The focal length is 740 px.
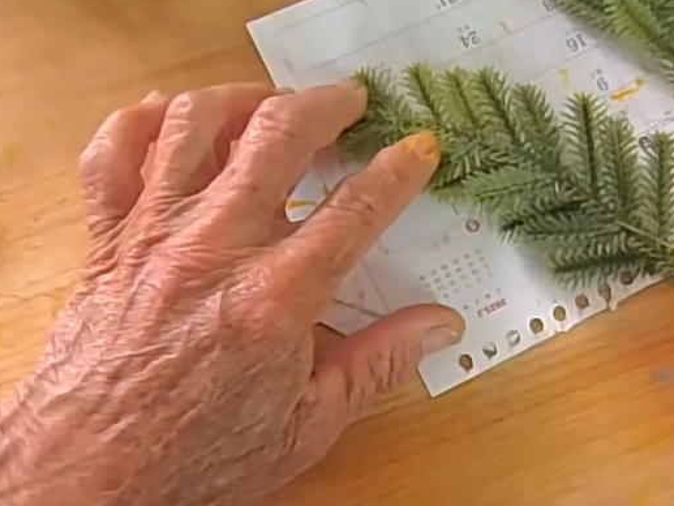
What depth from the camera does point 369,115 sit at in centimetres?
24.8

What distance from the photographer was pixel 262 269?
193 millimetres

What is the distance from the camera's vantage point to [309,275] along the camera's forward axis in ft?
0.646

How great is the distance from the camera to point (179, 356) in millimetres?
189

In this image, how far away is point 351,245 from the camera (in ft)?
0.676

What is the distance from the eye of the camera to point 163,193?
0.209 m

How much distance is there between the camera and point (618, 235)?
234 mm

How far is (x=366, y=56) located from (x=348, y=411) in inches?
4.80

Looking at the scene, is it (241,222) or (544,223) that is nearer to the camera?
(241,222)

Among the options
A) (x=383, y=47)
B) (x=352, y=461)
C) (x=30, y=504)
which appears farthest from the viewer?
(x=383, y=47)

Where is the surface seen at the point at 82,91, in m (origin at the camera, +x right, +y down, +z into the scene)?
(-0.087, -0.055, 0.259)

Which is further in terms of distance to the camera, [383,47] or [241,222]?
[383,47]

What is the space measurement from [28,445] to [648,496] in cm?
17.5

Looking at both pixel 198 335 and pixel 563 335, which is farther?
pixel 563 335

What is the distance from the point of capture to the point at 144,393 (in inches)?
7.45

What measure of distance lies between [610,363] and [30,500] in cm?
16.7

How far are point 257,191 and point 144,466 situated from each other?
0.075 m

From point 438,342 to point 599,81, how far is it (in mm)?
110

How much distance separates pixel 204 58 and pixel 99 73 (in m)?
0.036

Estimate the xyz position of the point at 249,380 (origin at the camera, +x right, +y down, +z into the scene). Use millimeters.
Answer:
(-22, 32, 192)

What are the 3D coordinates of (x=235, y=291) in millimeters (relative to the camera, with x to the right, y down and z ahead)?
(-25, 10, 191)

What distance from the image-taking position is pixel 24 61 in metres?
0.262

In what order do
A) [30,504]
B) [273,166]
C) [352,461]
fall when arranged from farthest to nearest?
[352,461]
[273,166]
[30,504]
